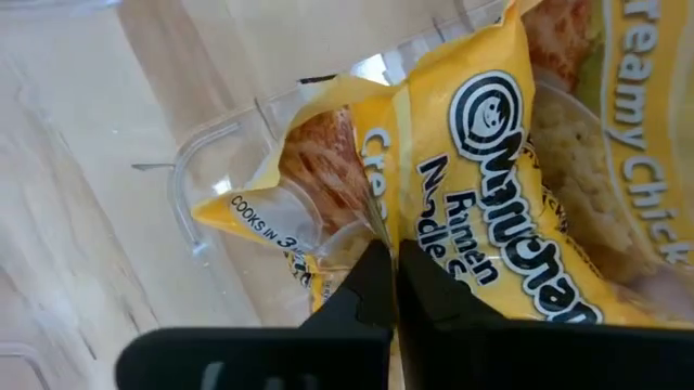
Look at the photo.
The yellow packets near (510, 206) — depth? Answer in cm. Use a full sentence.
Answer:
The estimated depth of the yellow packets near (510, 206) from the camera is 10.4cm.
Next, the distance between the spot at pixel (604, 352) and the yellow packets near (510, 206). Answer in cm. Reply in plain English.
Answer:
Straight-line distance, the spot at pixel (604, 352) to the yellow packets near (510, 206): 7.6cm.
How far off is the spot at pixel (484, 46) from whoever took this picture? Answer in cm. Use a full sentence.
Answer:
From the lens, the spot at pixel (484, 46) is about 9.3cm away.
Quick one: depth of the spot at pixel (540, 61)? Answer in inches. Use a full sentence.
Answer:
The depth of the spot at pixel (540, 61) is 4.4in.
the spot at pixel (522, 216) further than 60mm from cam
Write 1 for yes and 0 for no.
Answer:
1
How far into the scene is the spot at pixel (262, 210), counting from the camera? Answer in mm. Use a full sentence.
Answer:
The spot at pixel (262, 210) lies at roughly 106mm from the camera.
